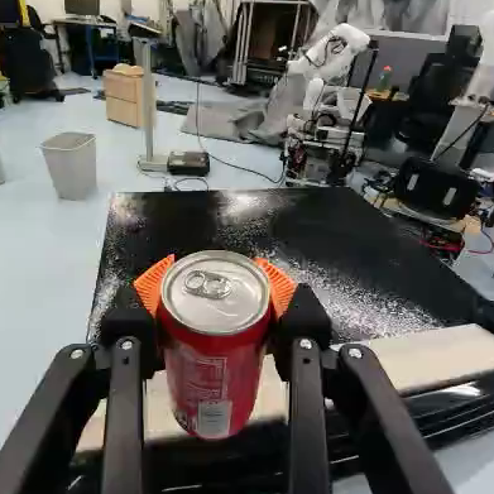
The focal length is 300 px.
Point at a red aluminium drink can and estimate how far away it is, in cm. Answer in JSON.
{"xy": [214, 315], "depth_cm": 13.7}
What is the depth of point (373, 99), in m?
2.487
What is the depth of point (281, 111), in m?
3.065
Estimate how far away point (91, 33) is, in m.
5.772
